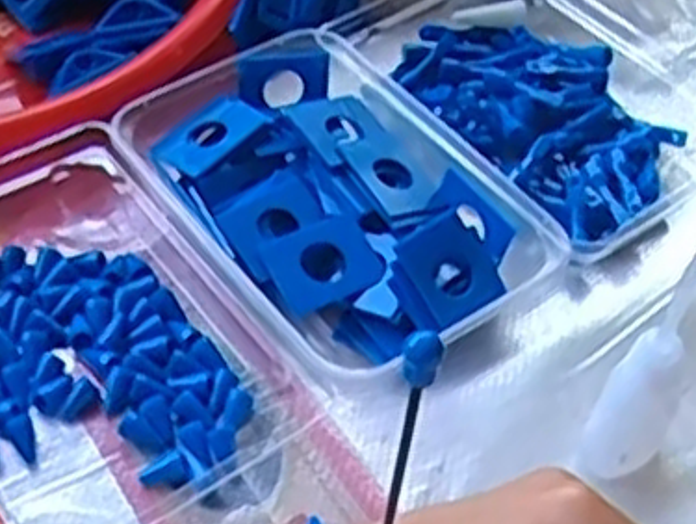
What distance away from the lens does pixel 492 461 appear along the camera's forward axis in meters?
0.411

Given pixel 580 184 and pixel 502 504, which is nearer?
pixel 502 504

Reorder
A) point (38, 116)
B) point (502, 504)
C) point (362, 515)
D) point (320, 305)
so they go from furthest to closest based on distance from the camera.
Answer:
point (38, 116) > point (320, 305) > point (362, 515) > point (502, 504)

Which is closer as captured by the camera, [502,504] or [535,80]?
[502,504]

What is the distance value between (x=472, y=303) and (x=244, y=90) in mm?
144

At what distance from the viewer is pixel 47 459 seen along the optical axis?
1.338ft

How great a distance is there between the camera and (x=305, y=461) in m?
0.407

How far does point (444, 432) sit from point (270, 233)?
101 millimetres

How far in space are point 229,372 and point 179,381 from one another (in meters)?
0.018

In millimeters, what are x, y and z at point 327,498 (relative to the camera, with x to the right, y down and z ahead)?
(-7, 80, 398)

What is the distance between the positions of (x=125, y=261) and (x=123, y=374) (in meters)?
0.054

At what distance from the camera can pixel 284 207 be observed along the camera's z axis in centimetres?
45.6

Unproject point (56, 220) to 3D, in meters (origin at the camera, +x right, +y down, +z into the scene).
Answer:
(-0.121, -0.017, 0.479)

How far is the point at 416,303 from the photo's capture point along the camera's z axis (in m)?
0.428

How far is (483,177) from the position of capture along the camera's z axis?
458 millimetres

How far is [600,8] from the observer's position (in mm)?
539

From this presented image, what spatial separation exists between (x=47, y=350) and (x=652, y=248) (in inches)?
9.74

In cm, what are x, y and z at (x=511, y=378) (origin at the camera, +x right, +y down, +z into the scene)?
(6.1, 4.3, 43.6)

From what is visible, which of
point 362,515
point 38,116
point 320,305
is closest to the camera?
point 362,515

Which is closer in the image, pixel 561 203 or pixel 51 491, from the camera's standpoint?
pixel 51 491

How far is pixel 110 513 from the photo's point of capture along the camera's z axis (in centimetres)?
39.4

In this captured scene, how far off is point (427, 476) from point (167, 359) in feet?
0.341

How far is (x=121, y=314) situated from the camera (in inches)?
17.33
